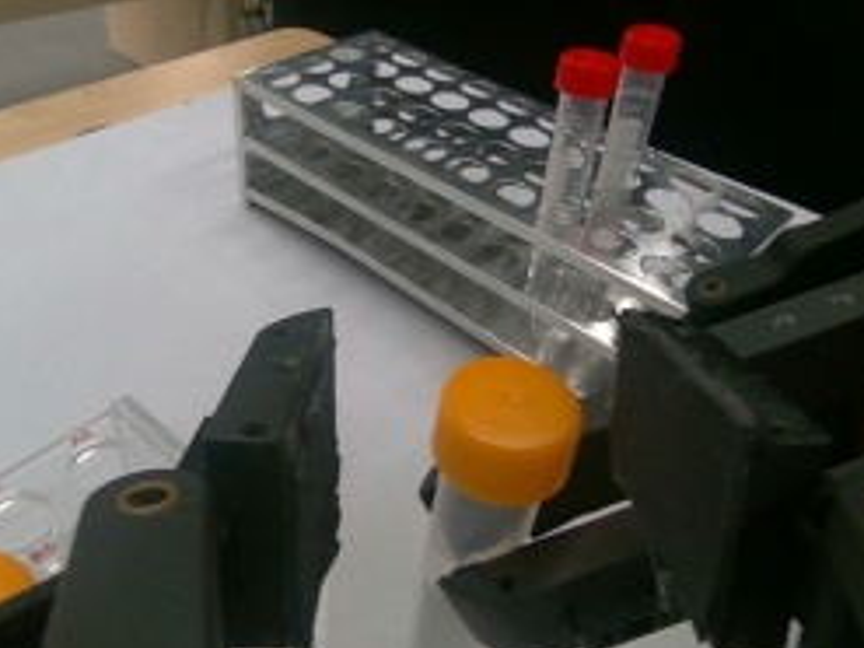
| width of the orange cap at (508, 422) | 19 mm |
| sensor-to-red cap at (585, 75) distance | 256 mm |
| range the orange cap at (508, 422) to the red cap at (585, 75) | 189 mm |
| estimated depth of the orange cap at (508, 422) | 106 mm |
